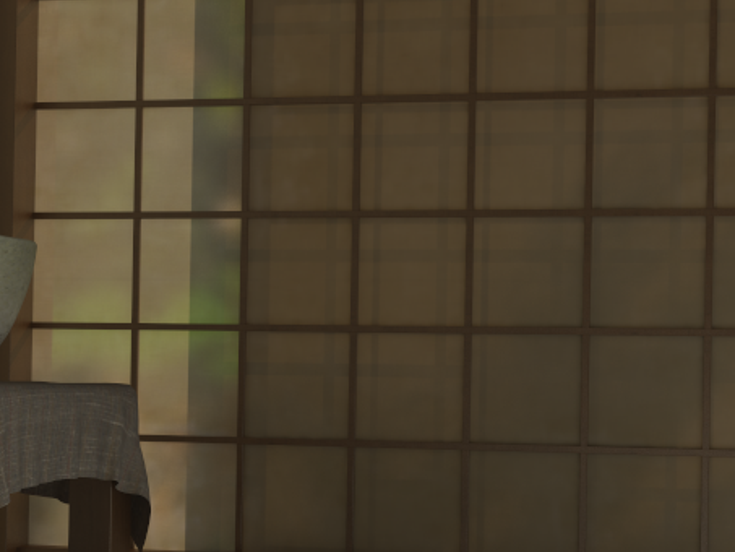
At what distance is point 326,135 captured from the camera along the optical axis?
3207 mm

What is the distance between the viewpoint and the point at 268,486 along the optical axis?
3184mm

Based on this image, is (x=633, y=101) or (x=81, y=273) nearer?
(x=633, y=101)

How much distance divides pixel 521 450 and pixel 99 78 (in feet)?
4.19

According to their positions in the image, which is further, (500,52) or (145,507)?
(500,52)

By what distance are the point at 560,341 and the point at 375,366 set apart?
0.41 m

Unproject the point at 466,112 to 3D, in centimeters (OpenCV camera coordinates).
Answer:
(21, -35, 312)

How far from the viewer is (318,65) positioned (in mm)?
3226

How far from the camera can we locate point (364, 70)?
10.5 ft

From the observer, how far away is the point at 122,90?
3.35 m

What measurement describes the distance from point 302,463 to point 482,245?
2.03 feet

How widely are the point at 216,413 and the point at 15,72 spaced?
0.88m

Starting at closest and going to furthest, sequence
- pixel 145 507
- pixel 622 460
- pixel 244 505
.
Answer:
pixel 145 507
pixel 622 460
pixel 244 505

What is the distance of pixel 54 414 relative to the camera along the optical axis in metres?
2.24

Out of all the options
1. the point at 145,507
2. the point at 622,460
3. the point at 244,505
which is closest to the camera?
the point at 145,507

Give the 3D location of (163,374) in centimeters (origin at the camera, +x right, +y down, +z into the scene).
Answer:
(-46, 22, 327)

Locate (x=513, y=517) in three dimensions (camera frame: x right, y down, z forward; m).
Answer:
(0.31, 0.51, 3.03)

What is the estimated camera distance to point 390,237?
124 inches

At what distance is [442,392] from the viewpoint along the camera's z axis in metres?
3.09

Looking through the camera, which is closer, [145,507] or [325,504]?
[145,507]

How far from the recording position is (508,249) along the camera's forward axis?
121 inches

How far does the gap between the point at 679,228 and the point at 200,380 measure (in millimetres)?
1107

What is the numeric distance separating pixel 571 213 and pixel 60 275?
1.18 meters
